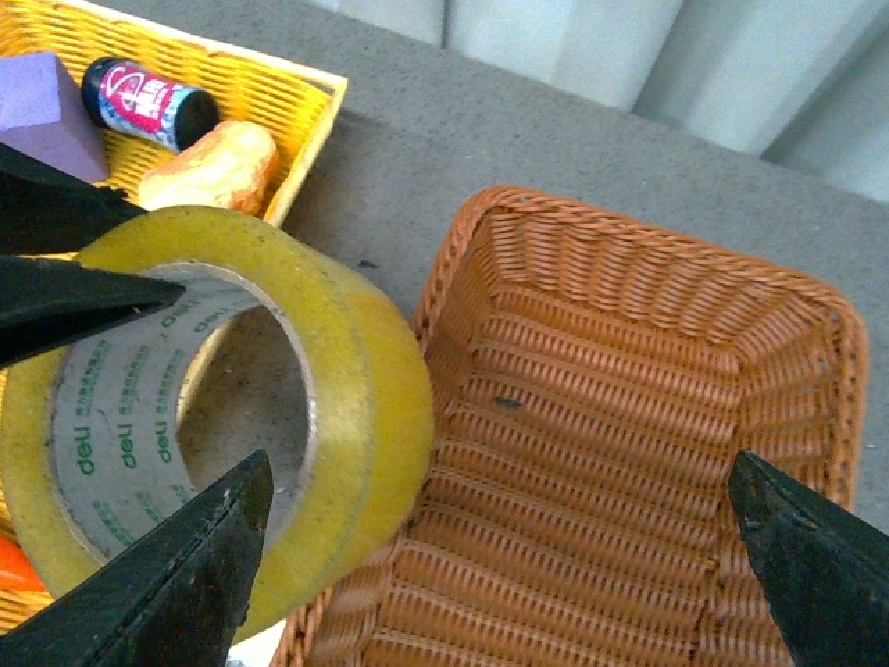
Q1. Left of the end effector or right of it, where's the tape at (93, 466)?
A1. left

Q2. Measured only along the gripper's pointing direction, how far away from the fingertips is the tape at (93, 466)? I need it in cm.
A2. about 4.0 cm

